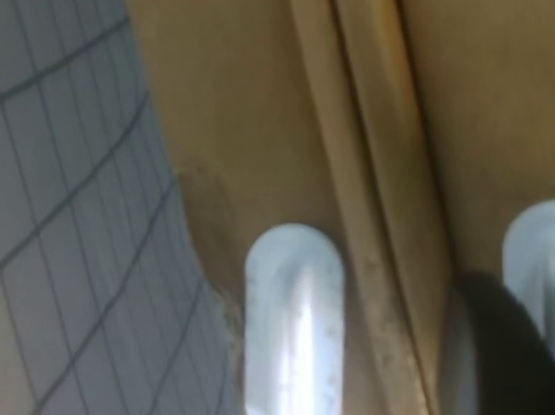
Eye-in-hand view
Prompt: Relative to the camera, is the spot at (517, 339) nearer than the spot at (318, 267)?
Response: yep

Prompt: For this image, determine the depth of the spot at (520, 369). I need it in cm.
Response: I'd estimate 6.9 cm.

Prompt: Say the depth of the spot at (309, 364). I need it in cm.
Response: It's about 13.3 cm away.

